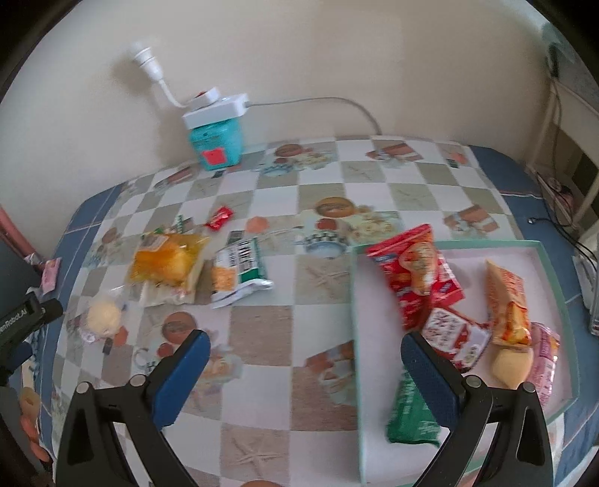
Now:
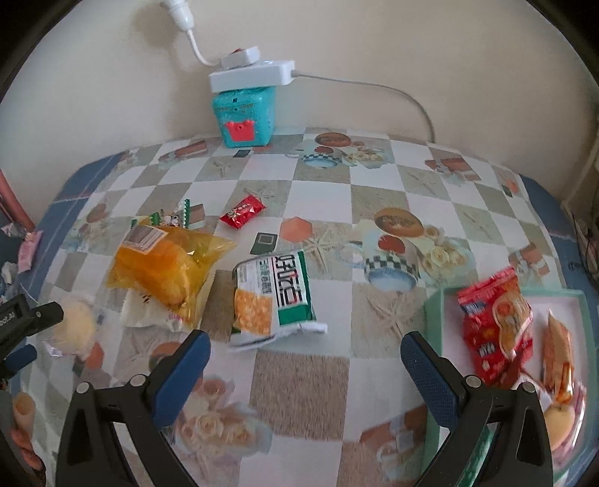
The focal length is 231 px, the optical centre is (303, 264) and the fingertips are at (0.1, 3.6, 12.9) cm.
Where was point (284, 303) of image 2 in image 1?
[242, 270]
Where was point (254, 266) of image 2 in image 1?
[225, 251]
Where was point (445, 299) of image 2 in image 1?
[358, 255]
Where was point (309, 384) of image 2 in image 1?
[266, 326]
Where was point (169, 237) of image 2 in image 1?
[170, 239]
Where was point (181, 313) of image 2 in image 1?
[181, 289]
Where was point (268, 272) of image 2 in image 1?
[234, 253]
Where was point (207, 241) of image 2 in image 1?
[194, 238]
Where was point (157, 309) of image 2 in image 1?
[165, 289]
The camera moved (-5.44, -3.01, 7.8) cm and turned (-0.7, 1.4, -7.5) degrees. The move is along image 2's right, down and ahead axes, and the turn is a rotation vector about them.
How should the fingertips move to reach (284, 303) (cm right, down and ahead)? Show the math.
Match in image 1: (242, 270)
Lens distortion: small
Corrected for the turn = (242, 270) rotated by (0.7, -1.4, 7.5) degrees = (236, 259)
Parallax in x = 236 - 284 = -48 px
Pixels from centre = 236 - 303 = -67 px
Depth = (focal length · move right - pixels from centre · move ahead) / parallax = (231 · (-5.44) - (-67) · 7.8) / (-48) = (-1256.64 - (-522.6)) / (-48) = -734.04 / (-48) = 15.3 cm
Right of the camera = (x - centre x) · depth / focal length = (284 - 303) · 15.3 / 231 = -1.3 cm
Down from the camera = (y - centre y) · depth / focal length = (303 - 264) · 15.3 / 231 = 2.6 cm
From the fingertips = (right, down, depth) - fingertips = (-1.3, 2.6, 15.3) - (0.1, 3.6, 12.9) = (-1.4, -1.0, 2.4) cm
Between the fingers? no
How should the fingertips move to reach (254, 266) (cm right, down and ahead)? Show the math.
Match in image 1: (225, 251)
Lens distortion: too large to triangulate
Depth ≈ 16.6 cm
Right of the camera = (x - centre x) · depth / focal length = (254 - 303) · 16.6 / 231 = -3.5 cm
Down from the camera = (y - centre y) · depth / focal length = (266 - 264) · 16.6 / 231 = 0.1 cm
From the fingertips = (right, down, depth) - fingertips = (-3.5, 0.1, 16.6) - (0.1, 3.6, 12.9) = (-3.6, -3.5, 3.7) cm
Between the fingers? no
